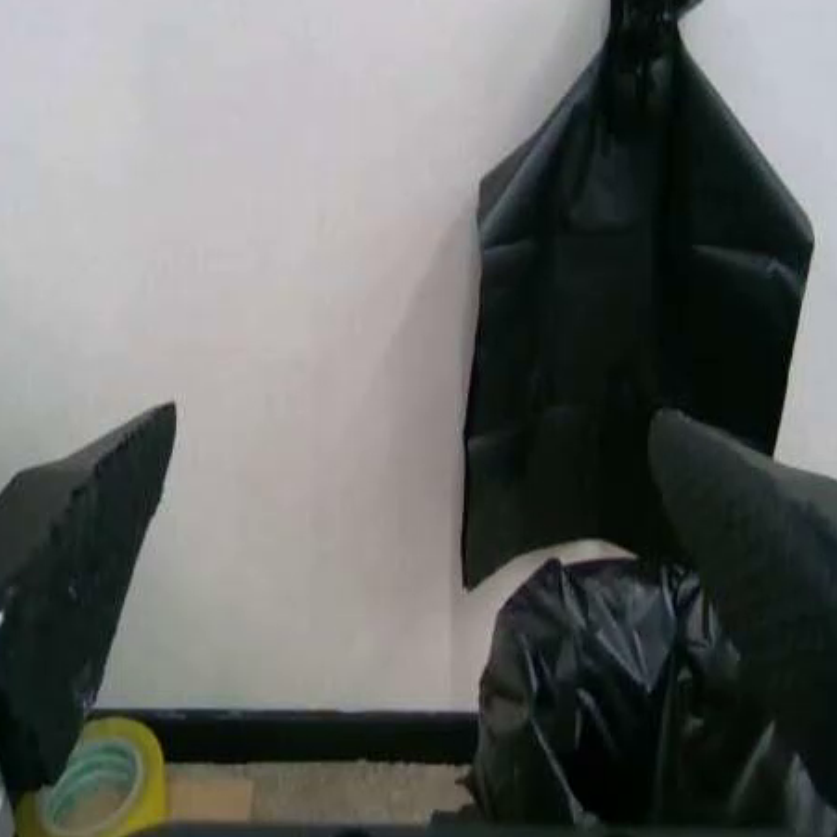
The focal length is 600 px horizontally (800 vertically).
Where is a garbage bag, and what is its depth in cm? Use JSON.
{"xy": [644, 238], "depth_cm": 53.1}
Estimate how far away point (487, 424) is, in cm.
52.1
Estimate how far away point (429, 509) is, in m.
0.61
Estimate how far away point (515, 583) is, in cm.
63.8
